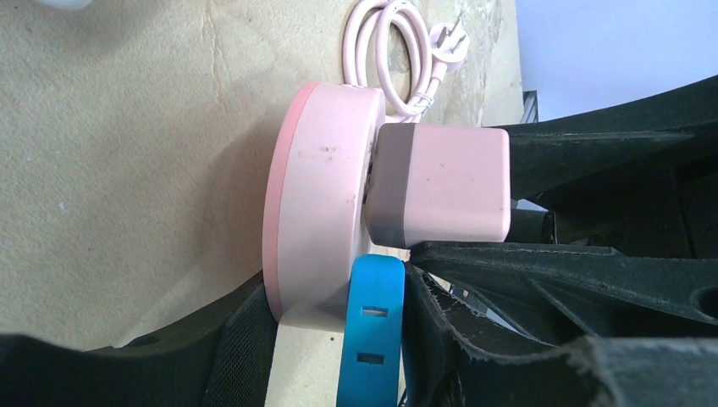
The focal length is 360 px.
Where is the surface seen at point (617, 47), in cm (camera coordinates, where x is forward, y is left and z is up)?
(53.8, -37.9, 23.9)

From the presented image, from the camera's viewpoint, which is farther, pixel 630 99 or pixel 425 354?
pixel 630 99

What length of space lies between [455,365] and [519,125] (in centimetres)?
9.4

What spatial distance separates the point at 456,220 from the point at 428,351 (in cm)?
3.9

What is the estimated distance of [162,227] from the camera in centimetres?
14.0

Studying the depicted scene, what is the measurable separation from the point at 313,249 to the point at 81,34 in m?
0.100

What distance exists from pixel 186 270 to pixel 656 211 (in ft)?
0.610

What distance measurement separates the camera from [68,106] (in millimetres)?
113

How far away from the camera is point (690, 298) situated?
3.73 inches

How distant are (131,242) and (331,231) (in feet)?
0.260

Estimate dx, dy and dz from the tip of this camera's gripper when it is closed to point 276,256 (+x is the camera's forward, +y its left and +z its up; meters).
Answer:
(-0.038, 0.019, 0.009)

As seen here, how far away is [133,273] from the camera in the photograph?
0.435ft

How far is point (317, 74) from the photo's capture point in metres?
0.201

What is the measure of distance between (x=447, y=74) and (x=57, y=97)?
307 mm

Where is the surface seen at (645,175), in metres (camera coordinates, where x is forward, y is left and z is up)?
(0.138, -0.108, 0.012)

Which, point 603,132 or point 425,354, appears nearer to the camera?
point 425,354

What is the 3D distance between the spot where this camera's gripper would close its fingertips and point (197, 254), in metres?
0.063

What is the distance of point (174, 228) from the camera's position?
0.472 ft

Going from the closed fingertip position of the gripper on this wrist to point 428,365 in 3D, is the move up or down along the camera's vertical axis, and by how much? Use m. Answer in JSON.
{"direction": "down", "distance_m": 0.018}

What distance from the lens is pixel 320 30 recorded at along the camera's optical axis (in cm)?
20.1

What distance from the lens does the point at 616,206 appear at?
0.149 metres

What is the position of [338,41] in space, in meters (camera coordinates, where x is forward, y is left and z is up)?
(0.213, 0.016, 0.097)

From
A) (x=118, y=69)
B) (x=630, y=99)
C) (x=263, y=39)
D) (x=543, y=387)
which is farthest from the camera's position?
(x=630, y=99)

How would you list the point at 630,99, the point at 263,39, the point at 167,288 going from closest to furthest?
the point at 167,288
the point at 263,39
the point at 630,99

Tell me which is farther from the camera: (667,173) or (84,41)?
(667,173)

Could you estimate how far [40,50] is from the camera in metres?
0.106

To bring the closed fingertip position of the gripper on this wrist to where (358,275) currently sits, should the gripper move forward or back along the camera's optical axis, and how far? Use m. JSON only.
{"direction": "back", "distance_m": 0.040}
